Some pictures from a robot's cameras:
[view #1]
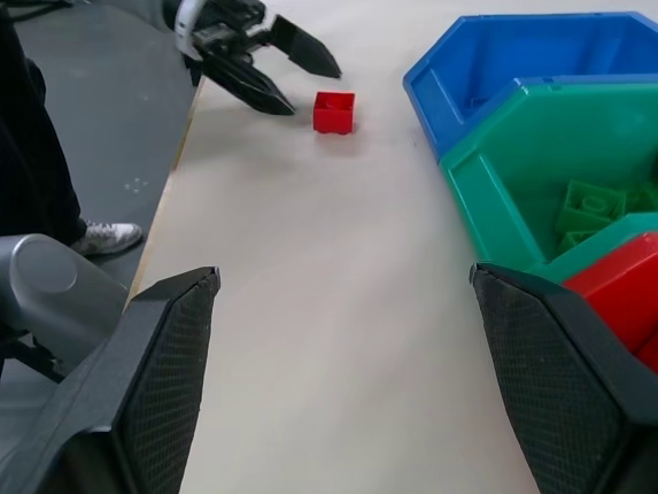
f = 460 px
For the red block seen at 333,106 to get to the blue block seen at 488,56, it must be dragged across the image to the right.
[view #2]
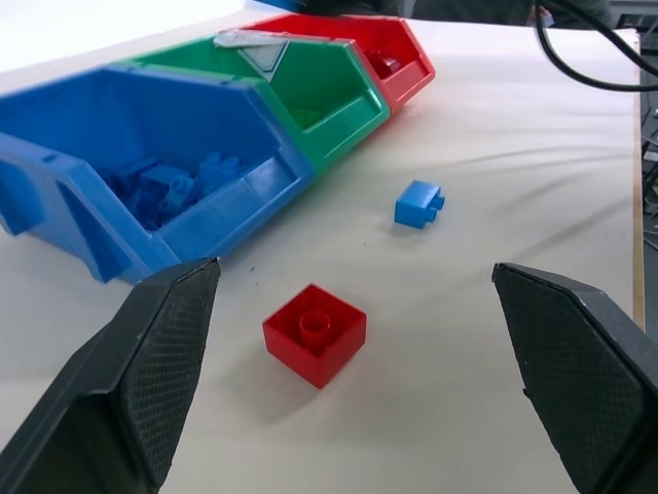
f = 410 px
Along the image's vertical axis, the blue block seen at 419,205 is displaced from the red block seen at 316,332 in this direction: up.
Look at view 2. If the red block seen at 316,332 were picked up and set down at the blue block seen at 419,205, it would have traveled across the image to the right.
